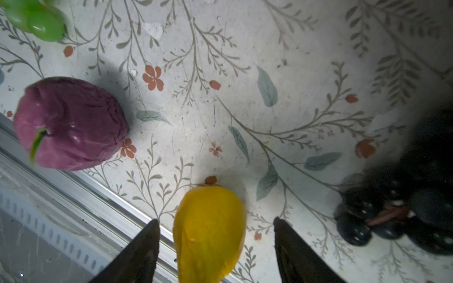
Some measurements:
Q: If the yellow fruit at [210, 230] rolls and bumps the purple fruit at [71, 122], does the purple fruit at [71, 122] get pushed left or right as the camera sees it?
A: Left
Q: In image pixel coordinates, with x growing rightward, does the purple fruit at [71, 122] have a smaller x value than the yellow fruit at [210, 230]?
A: Yes
